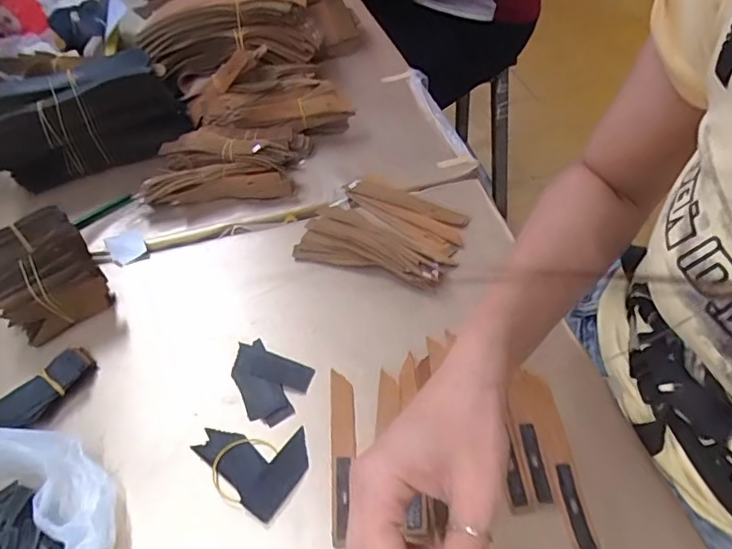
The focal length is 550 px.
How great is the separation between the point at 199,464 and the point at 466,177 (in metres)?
0.37

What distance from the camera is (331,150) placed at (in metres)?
0.61

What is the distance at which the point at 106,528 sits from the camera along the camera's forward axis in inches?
13.22

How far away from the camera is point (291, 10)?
25.32 inches

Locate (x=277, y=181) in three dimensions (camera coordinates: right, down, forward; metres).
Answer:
(-0.088, -0.092, 0.539)

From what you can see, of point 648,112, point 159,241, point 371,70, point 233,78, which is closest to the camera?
point 648,112

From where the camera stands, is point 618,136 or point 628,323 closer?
point 618,136

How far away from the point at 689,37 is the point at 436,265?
25.2cm

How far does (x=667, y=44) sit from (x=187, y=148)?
434 millimetres

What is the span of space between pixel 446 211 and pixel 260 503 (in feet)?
1.02

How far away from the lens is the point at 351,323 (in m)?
0.45

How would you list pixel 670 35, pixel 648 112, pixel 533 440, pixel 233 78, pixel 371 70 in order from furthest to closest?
1. pixel 371 70
2. pixel 233 78
3. pixel 533 440
4. pixel 648 112
5. pixel 670 35

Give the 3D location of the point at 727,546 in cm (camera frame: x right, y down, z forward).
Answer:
(24.2, 18.2, 38.0)

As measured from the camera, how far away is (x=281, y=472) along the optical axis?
377mm

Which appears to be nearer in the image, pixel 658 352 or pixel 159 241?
pixel 658 352

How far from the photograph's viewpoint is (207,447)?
38.9 cm

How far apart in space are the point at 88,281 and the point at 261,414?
0.18 meters

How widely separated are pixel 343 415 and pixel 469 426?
0.527ft

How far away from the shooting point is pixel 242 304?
471mm

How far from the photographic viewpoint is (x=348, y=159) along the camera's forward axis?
1.957 ft

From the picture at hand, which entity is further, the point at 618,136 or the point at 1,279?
the point at 1,279

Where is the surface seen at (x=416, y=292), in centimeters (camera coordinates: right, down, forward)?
(4.2, 1.5, 47.0)

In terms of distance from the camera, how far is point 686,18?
0.897ft
